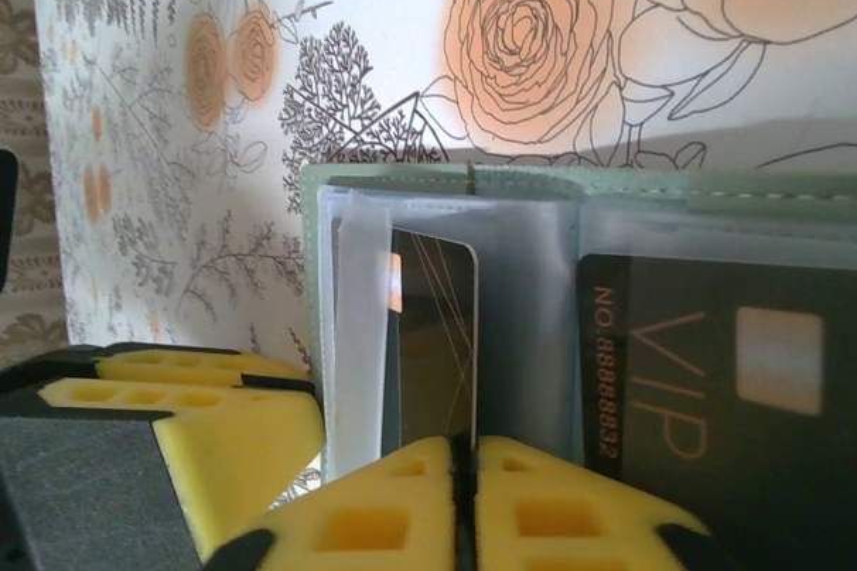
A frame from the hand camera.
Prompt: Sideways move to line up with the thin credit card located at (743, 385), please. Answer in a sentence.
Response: Laterally, the thin credit card located at (743, 385) lies away from the gripper tips by 32 mm right.

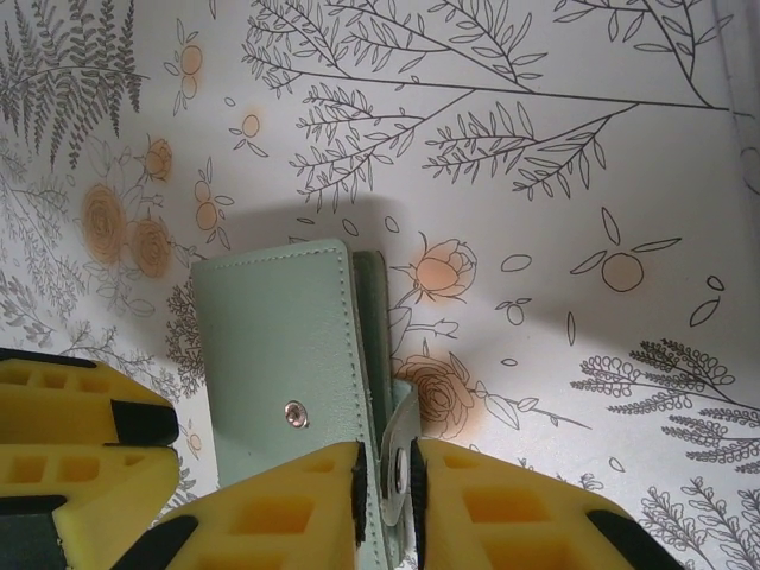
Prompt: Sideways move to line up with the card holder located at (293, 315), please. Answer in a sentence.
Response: Laterally, the card holder located at (293, 315) lies away from the gripper tips by 28 mm left.

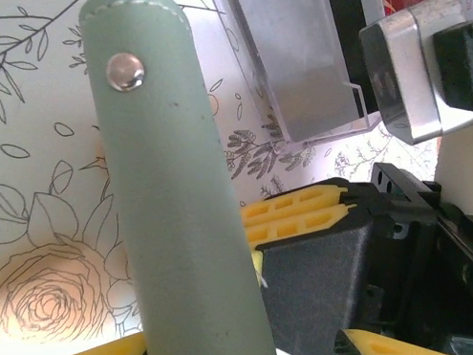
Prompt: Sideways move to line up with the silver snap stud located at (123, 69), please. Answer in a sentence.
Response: Laterally, the silver snap stud located at (123, 69) lies away from the gripper tips by 24 mm left.

